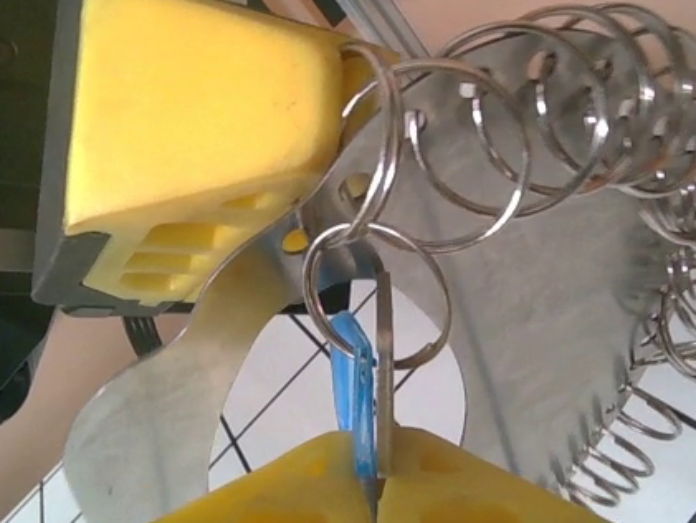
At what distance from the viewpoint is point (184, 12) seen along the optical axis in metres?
0.078

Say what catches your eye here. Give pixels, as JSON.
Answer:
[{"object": "small split ring", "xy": [377, 295]}]

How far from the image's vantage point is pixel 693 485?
0.945ft

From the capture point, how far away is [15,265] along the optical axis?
13.8 cm

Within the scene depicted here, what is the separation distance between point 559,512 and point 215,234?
56 mm

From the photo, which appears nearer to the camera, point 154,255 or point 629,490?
point 154,255

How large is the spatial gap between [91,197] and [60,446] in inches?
28.91

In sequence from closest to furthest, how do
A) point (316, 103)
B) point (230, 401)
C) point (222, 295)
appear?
point (316, 103)
point (222, 295)
point (230, 401)

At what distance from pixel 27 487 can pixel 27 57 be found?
723 millimetres

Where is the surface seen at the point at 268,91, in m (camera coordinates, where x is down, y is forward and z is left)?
(-0.020, 0.075, 0.009)

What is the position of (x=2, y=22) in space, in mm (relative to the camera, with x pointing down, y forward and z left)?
(-46, 125, 67)

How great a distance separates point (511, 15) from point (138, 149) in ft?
1.826

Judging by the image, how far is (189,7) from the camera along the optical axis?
0.255 ft

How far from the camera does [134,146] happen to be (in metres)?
0.079

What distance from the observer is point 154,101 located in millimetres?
78

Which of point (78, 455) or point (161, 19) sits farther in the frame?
point (78, 455)

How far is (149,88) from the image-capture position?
3.09 inches

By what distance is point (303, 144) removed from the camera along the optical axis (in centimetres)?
7.4
